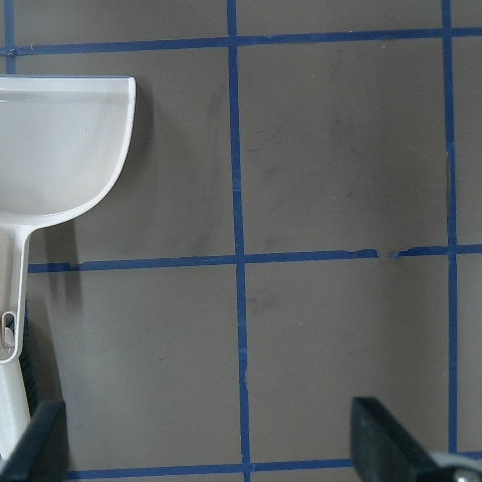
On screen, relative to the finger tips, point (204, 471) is lower.
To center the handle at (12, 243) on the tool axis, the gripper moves 17 centimeters left and 3 centimeters up.
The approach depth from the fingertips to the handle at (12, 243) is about 30 centimeters.
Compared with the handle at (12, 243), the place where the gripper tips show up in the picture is lower.
